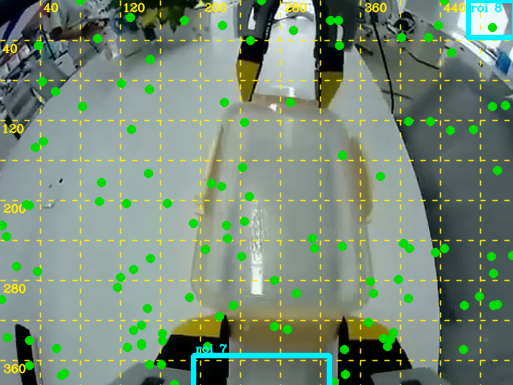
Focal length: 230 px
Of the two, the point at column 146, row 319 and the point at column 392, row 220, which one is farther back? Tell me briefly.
The point at column 392, row 220 is the farther one.
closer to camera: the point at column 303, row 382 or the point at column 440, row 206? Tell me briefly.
The point at column 303, row 382 is closer.
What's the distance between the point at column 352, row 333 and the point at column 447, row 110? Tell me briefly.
I get 14 in.
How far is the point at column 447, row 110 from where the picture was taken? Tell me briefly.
Maybe 9 in.
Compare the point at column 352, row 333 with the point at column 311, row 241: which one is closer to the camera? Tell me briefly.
The point at column 352, row 333, it seems.
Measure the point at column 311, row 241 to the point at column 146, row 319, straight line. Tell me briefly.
Around 7 in, point to point.
